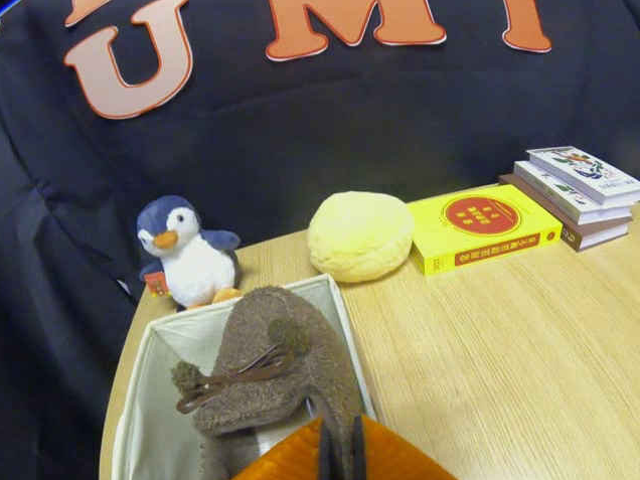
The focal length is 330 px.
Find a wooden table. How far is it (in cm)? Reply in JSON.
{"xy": [545, 372], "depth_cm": 32.9}
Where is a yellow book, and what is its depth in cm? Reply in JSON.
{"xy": [482, 226], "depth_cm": 50.8}
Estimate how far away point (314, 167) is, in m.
0.65
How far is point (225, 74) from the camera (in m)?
0.48
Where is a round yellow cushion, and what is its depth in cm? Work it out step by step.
Location: (361, 234)
Edge pixels: (307, 237), (414, 237)
Size in the image = 414 − 307 = 107 px
True size ≈ 15.8 cm
Depth = focal length × true size / size in the image = 330 × 15.8 / 107 = 48.7 cm
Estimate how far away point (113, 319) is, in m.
0.78
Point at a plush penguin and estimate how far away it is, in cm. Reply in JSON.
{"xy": [189, 253], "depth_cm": 47.9}
